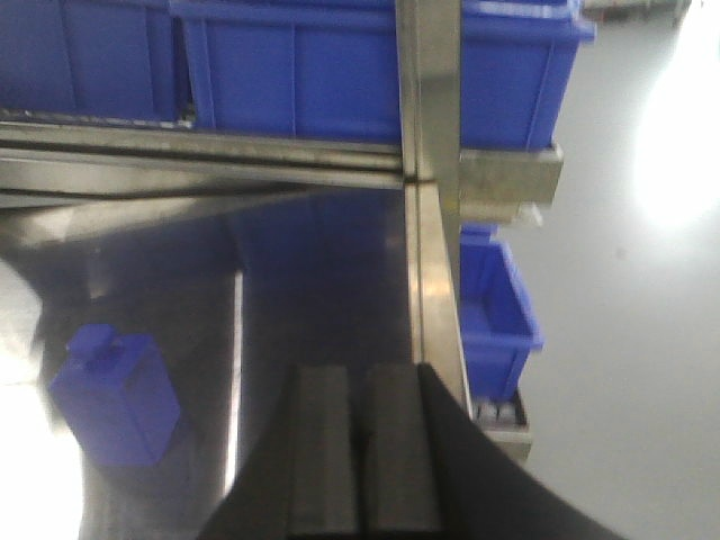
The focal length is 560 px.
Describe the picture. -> A dark gripper points toward a shiny metal rack with blue bins on it, a small blue block-like object at the left, and a grey floor at the right.
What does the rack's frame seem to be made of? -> Shiny metal
Distance of the shelf at (431,135) from the lens? Use a full sentence. -> The z-distance from the camera to the shelf at (431,135) is 606mm.
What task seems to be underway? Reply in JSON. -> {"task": "reaching toward a metal rack holding blue items"}
Could you figure out which of the spot at (119,457) and the spot at (387,146) is farther away? Use a full sentence. -> Between the spot at (119,457) and the spot at (387,146), the greater distance from the camera belongs to the spot at (387,146).
